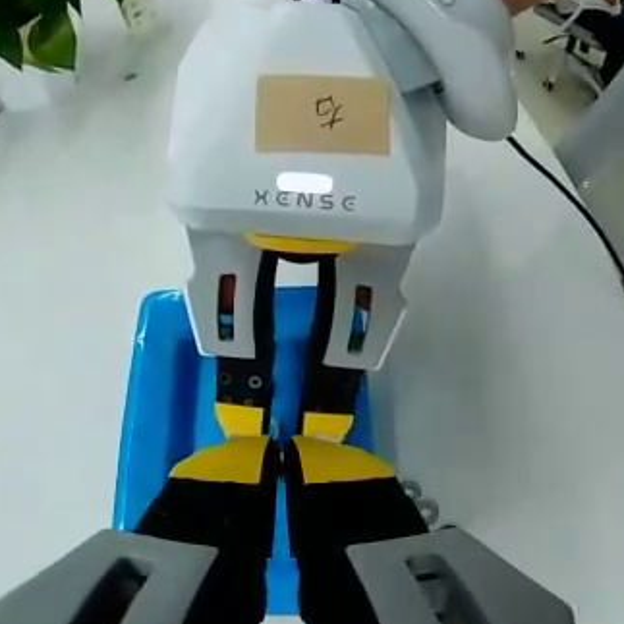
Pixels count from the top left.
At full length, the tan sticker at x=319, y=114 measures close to 0.027 metres.
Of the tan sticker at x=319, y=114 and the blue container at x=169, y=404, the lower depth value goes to the tan sticker.
